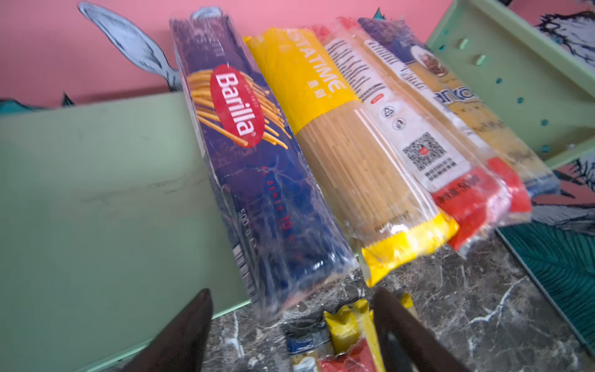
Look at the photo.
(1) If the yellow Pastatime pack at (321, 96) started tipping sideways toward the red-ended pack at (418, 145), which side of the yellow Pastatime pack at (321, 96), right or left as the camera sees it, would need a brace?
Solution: right
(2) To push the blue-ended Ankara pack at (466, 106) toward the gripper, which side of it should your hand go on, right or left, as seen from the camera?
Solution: right
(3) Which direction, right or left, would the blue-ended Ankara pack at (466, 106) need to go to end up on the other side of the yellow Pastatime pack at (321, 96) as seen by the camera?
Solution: left
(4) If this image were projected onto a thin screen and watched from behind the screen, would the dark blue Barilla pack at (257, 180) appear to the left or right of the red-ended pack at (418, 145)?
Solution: right
